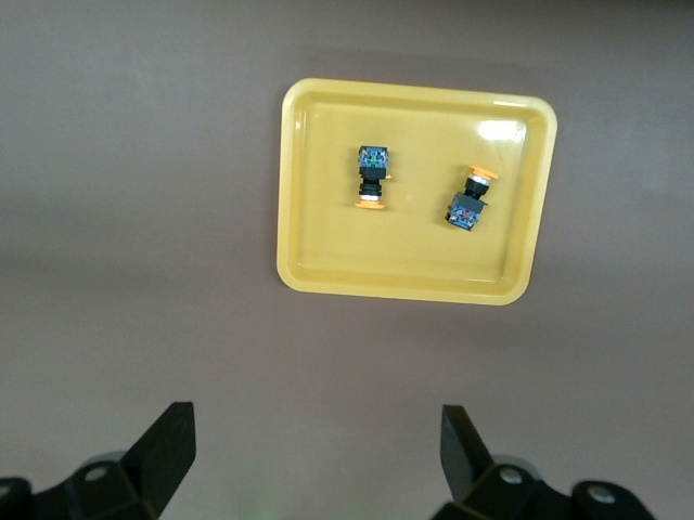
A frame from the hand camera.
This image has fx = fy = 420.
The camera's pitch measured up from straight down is 13°.
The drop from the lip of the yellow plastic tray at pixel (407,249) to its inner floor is 0.024 metres.
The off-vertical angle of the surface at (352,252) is 90°.
